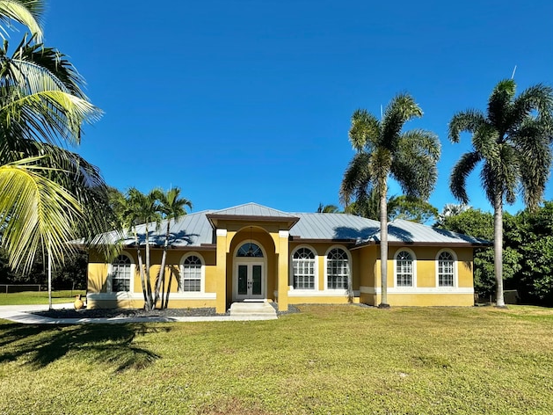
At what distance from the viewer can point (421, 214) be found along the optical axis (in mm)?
40268

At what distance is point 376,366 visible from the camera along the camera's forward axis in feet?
23.3

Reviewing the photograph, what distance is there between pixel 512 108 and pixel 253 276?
14635 mm

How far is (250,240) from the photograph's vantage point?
62.7 ft

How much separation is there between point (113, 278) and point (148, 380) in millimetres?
11915

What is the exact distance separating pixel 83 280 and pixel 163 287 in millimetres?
24541

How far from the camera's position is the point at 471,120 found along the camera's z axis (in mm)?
17730

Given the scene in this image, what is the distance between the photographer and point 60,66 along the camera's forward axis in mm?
7187

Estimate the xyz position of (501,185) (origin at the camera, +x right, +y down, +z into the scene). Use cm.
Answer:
(1031, -102, 1695)

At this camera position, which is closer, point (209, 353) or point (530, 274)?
point (209, 353)

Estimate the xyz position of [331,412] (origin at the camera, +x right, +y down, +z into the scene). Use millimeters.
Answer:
(743, 2754, 4957)

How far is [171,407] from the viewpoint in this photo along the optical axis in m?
5.08

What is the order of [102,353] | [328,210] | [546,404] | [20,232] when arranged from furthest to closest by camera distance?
[328,210]
[102,353]
[546,404]
[20,232]

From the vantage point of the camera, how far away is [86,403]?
5266 mm

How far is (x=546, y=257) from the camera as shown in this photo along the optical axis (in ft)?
63.6

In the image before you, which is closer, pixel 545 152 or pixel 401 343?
pixel 401 343

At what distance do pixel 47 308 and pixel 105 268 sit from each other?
14.6 feet

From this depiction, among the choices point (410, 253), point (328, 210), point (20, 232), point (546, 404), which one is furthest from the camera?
point (328, 210)

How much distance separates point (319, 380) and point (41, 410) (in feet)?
13.5

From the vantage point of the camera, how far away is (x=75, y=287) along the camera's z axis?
123ft

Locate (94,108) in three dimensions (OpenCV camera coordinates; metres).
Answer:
(-2.93, -1.59, 5.96)

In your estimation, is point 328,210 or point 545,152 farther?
point 328,210

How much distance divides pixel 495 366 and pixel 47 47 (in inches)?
409
